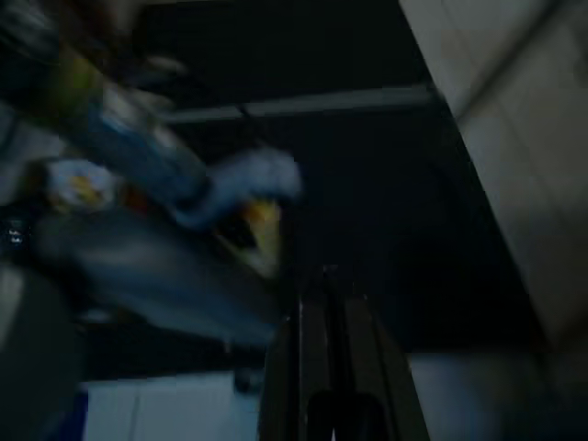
measured depth of point (59, 61) ... 263mm
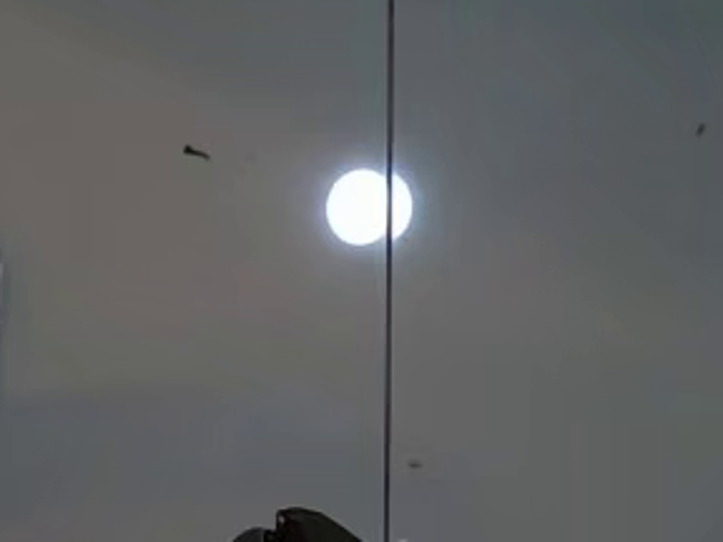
measured depth of point (264, 437) ... 666mm
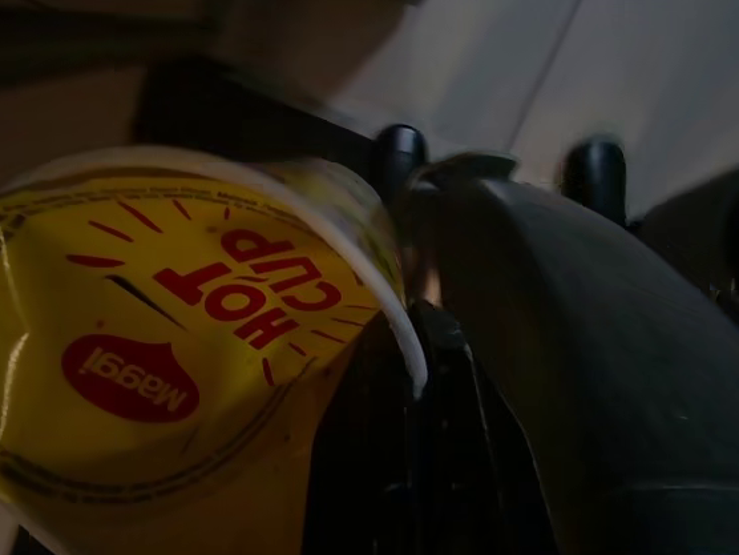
measured depth of point (370, 368) ... 77mm
